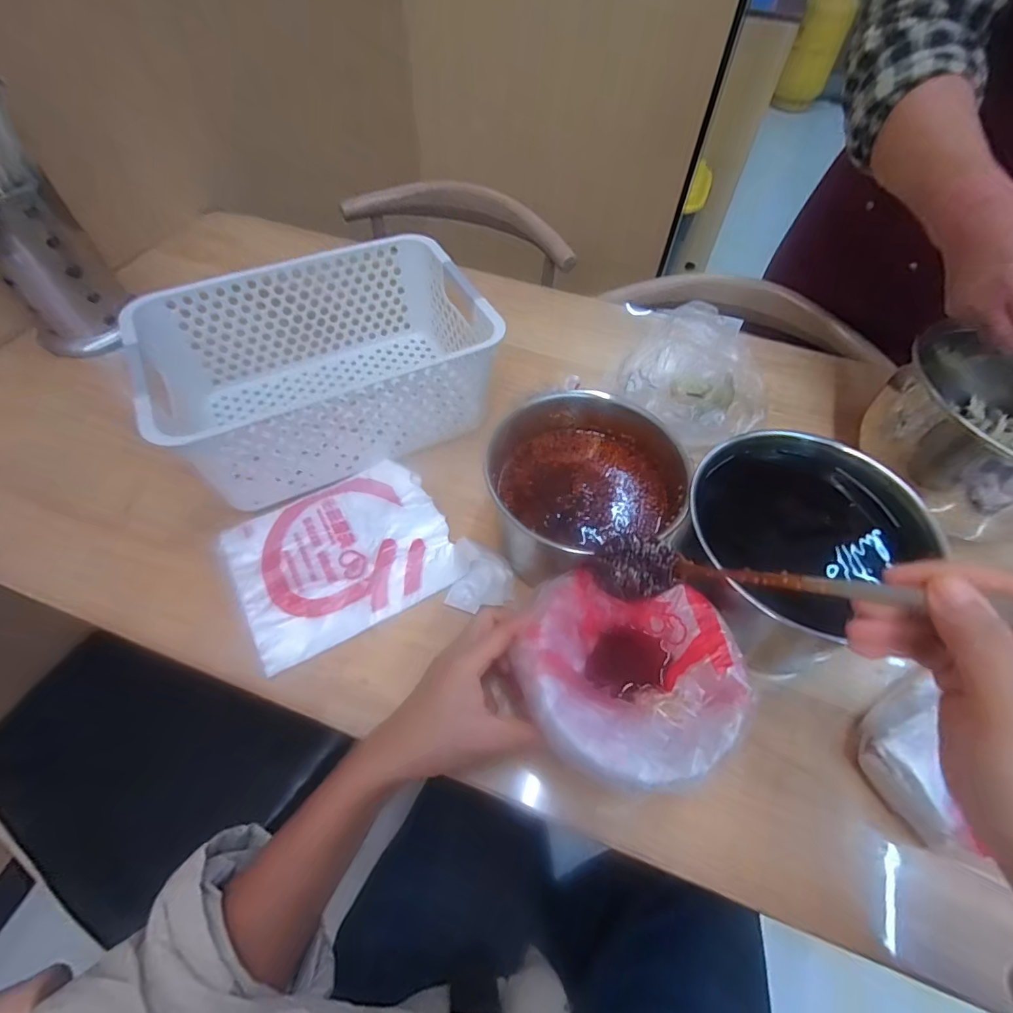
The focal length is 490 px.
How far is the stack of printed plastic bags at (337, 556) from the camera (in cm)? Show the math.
Edge pixels: (239, 607), (445, 519)
Physical span ≈ 20.0 cm
Span in the image = √((445 − 239)² + (607 − 519)²) = 224 px
Distance = focal length × physical span / span in the image = 490 × 20.0 / 224 = 43.8 cm
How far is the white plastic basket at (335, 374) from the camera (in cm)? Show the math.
Edge pixels: (135, 421), (505, 328)
Physical span ≈ 38.0 cm
Span in the image = √((505 − 135)² + (421 − 328)²) = 382 px
Distance = focal length × physical span / span in the image = 490 × 38.0 / 382 = 48.7 cm
